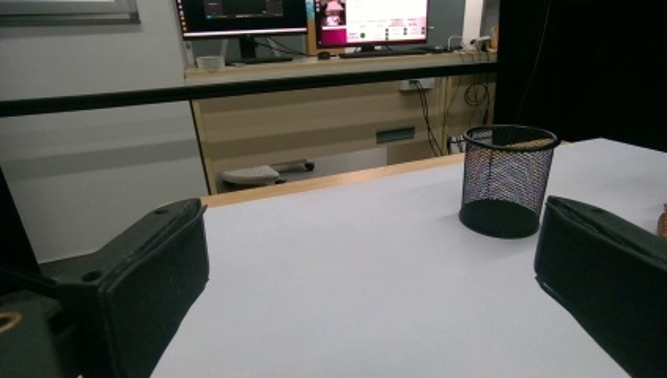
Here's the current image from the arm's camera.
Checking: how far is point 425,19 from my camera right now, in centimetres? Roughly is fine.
Approx. 180 cm

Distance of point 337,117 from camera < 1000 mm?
No

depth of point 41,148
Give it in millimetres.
Approx. 1204 mm

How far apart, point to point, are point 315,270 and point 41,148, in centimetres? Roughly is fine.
Approx. 137 cm

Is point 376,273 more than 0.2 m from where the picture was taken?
Yes

